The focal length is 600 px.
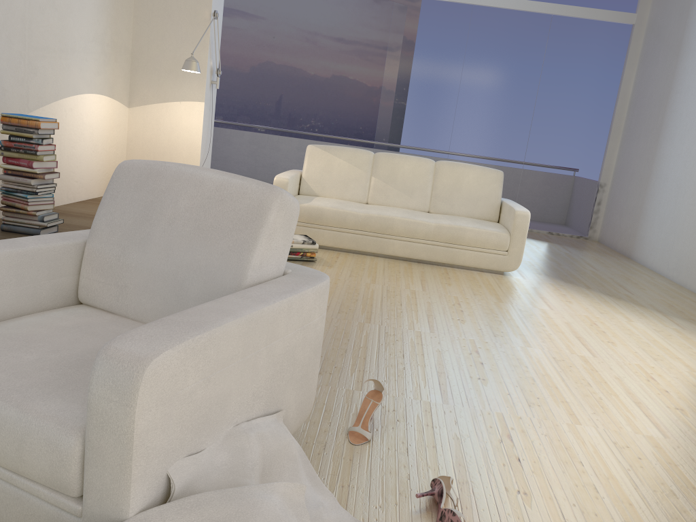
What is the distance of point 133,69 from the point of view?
18.1 ft

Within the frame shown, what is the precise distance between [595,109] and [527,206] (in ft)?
4.86

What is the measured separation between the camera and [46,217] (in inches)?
144

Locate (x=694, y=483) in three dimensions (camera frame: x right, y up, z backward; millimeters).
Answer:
(1204, -772, -2091)

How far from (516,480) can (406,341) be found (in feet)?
4.05

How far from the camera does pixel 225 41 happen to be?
12.0 m

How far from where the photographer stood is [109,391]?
1.16m

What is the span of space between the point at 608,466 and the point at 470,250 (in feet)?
9.99

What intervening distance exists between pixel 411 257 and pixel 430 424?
2.92 meters

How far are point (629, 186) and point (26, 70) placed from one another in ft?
21.1

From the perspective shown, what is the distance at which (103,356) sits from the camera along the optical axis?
3.87 ft

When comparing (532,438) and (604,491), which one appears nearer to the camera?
(604,491)

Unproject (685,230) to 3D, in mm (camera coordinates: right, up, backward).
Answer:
(3231, 290, -5772)

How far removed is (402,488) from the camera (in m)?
1.83

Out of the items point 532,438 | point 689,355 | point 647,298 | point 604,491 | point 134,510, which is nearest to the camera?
point 134,510

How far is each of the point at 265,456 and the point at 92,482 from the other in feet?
1.44

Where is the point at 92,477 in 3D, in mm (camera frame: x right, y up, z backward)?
(-512, -435, -1210)

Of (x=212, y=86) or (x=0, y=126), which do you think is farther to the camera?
(x=212, y=86)

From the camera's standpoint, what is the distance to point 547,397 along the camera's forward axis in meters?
2.66

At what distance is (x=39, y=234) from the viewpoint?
3.60 m

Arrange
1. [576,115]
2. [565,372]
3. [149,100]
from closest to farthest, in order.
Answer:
[565,372] < [149,100] < [576,115]

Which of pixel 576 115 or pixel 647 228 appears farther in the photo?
pixel 576 115

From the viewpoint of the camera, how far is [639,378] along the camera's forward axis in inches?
120
